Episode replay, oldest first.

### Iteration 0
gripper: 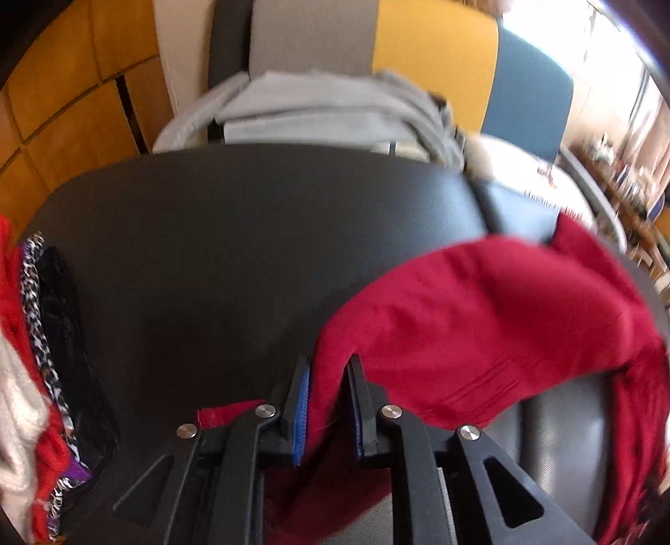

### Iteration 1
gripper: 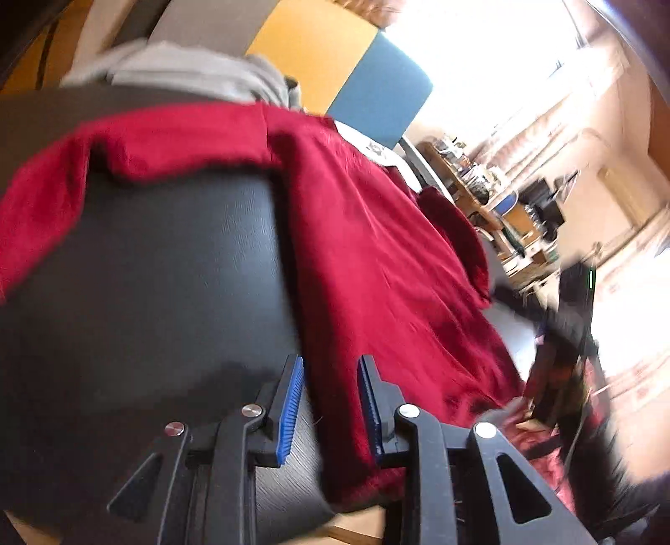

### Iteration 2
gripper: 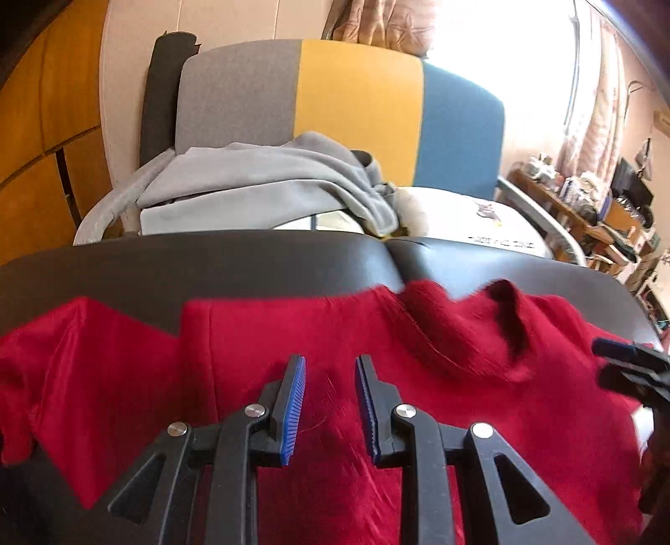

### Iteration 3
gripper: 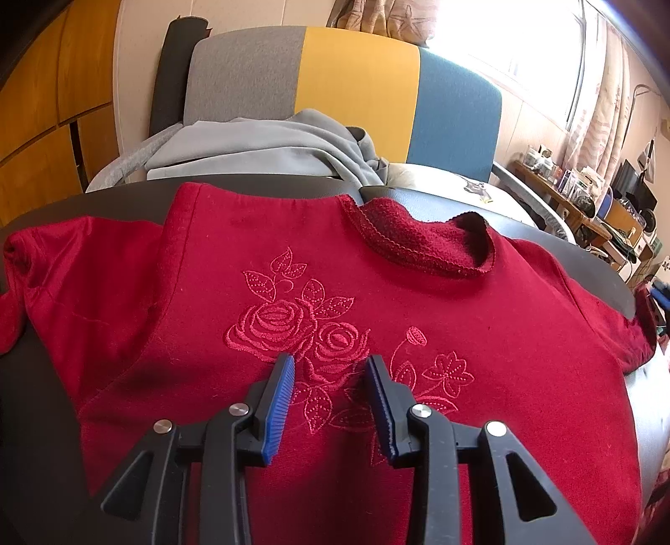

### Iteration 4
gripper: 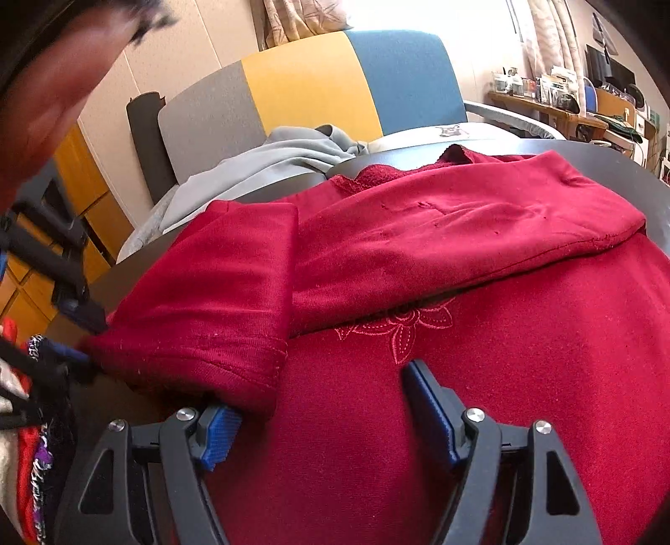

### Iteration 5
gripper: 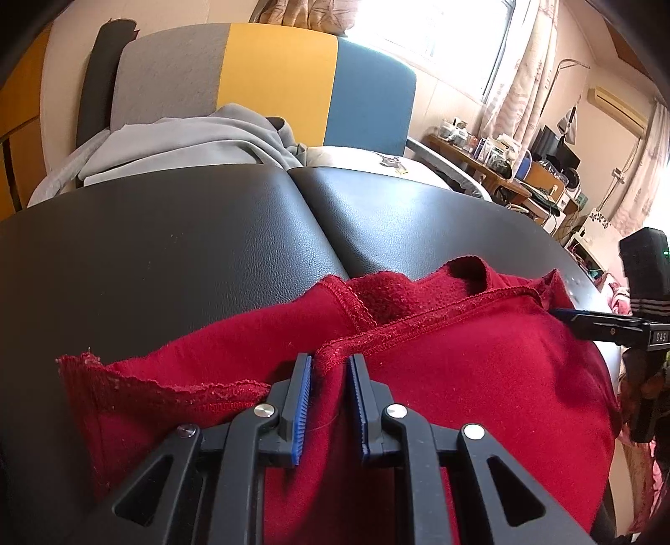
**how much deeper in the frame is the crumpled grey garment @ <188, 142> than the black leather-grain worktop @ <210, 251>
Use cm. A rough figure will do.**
The crumpled grey garment @ <188, 142> is 26 cm farther back.

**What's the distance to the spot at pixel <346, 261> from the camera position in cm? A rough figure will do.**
Depth: 23 cm.

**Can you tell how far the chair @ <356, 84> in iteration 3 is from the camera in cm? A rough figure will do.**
Approximately 60 cm.

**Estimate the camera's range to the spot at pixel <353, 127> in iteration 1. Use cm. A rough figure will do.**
Maybe 91 cm.

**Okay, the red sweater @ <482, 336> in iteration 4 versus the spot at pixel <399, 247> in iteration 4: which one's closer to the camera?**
It's the red sweater @ <482, 336> in iteration 4.

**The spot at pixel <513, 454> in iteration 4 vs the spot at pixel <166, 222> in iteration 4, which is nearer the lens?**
Pretty sure it's the spot at pixel <513, 454> in iteration 4.

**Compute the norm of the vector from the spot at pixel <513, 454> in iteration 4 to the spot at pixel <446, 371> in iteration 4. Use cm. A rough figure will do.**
roughly 5 cm

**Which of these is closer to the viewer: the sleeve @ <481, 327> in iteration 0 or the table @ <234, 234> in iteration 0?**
It looks like the sleeve is nearer.

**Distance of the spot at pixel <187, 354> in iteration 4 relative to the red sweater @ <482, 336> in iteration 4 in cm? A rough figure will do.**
It's about 13 cm.

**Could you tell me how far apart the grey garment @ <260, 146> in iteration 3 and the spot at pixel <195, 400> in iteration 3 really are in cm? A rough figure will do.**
Around 56 cm, point to point.

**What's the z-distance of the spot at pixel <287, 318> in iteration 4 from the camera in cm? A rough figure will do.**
Close to 12 cm.

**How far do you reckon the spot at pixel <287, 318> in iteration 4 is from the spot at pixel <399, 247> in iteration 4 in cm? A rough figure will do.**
Somewhere around 7 cm.

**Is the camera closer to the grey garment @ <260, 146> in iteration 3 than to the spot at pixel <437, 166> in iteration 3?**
Yes.

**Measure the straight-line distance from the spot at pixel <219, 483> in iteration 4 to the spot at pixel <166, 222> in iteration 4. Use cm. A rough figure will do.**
Just about 73 cm.

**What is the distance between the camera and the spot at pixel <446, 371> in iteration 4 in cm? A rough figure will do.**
Roughly 10 cm.

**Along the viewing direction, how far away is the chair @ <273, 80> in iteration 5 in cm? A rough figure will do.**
Roughly 61 cm from the viewpoint.

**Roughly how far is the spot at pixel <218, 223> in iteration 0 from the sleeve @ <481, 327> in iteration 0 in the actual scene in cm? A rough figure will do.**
That's roughly 23 cm.

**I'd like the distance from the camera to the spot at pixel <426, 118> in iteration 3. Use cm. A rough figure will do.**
Estimated at 67 cm.

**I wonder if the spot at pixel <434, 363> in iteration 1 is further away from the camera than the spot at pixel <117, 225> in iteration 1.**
Yes.

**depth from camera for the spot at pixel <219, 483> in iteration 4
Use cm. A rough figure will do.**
Approximately 9 cm.

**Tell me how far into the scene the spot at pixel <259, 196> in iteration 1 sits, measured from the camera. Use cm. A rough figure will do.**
Around 24 cm.

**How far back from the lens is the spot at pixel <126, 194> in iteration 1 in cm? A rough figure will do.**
Around 15 cm.

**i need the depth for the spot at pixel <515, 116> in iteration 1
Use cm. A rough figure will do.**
The camera is 114 cm from the spot at pixel <515, 116> in iteration 1.

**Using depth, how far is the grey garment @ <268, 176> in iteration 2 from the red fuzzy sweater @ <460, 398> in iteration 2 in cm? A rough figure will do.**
The distance is about 51 cm.

